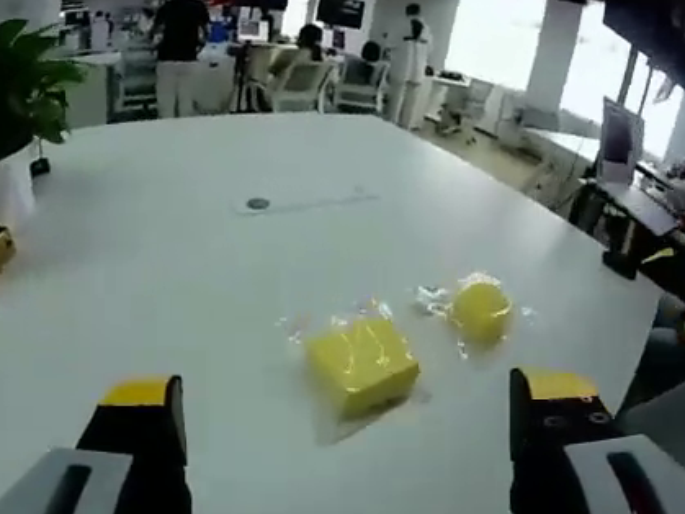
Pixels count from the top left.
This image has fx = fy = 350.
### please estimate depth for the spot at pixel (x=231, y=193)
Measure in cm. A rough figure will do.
59 centimeters

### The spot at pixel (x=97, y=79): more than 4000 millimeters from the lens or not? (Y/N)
N

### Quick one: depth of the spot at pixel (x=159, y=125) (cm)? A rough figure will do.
85 centimeters

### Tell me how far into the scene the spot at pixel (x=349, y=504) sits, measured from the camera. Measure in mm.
226 millimeters

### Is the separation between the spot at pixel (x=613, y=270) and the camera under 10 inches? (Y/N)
N

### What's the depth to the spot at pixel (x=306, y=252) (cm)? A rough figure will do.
49 centimeters

